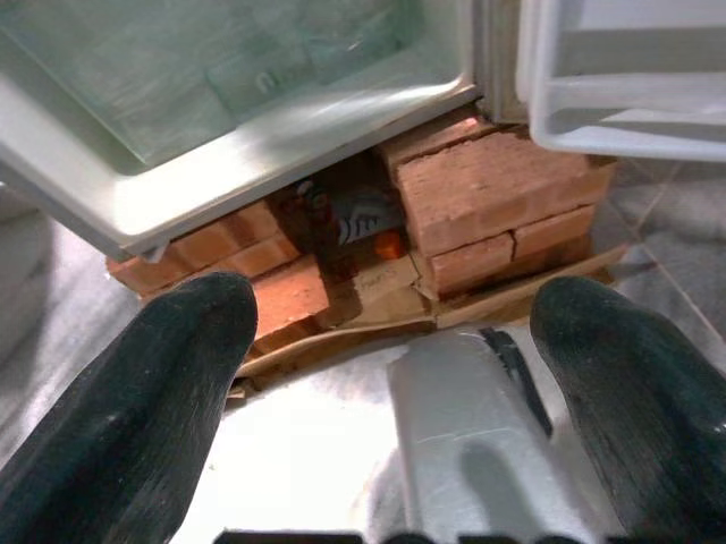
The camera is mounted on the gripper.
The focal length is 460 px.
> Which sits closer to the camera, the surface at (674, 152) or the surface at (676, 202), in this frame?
Pretty sure it's the surface at (674, 152).
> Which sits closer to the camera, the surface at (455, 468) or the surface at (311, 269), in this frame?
Pretty sure it's the surface at (455, 468).
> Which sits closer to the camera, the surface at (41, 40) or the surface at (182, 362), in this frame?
Pretty sure it's the surface at (182, 362).
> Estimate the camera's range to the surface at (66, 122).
About 44.3 cm from the camera.
